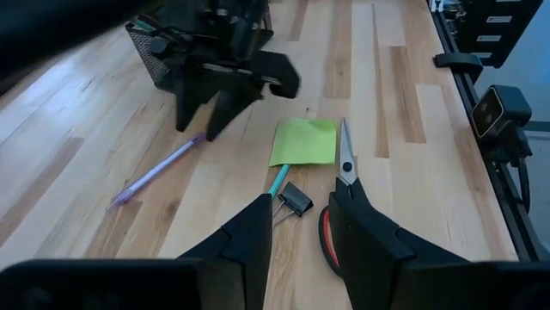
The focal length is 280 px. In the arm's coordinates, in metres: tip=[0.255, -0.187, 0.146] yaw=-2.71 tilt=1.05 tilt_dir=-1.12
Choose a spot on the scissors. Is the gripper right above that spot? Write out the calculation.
Scissors: pixel (346, 179)
Going straight down, the gripper lands at: (298, 304)
Gap right in the picture ~ 0.058 m
Gap up in the picture ~ 0.119 m
Picture right, in the arm's axes = (cos(yaw), sin(yaw)) = (cos(-2.71), sin(-2.71)) = (-0.908, -0.418)
Picture up, in the arm's axes = (-sin(yaw), cos(yaw)) = (0.418, -0.908)
Move = gap right * picture right + gap up * picture up = 0.058 * (-0.908, -0.418) + 0.119 * (0.418, -0.908) = (-0.003, -0.132) m
Target = tip + move = (0.255, -0.187) + (-0.003, -0.132) = (0.252, -0.319) m
Distance to move = sqrt((-0.003)**2 + (-0.132)**2) = 0.132 m
Lined up (within 0.02 m)? 0.132 >= 0.02, so no
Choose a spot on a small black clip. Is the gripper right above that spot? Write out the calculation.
Small black clip: pixel (293, 197)
Going straight down, the gripper lands at: (298, 304)
Gap right in the picture ~ 0.000 m
Gap up in the picture ~ 0.098 m
Picture right, in the arm's axes = (cos(yaw), sin(yaw)) = (cos(-2.71), sin(-2.71)) = (-0.908, -0.418)
Picture up, in the arm's axes = (-sin(yaw), cos(yaw)) = (0.418, -0.908)
Move = gap right * picture right + gap up * picture up = 0.000 * (-0.908, -0.418) + 0.098 * (0.418, -0.908) = (0.041, -0.089) m
Target = tip + move = (0.255, -0.187) + (0.041, -0.089) = (0.296, -0.276) m
Distance to move = sqrt(0.041**2 + (-0.089)**2) = 0.098 m
Lined up (within 0.02 m)? 0.098 >= 0.02, so no
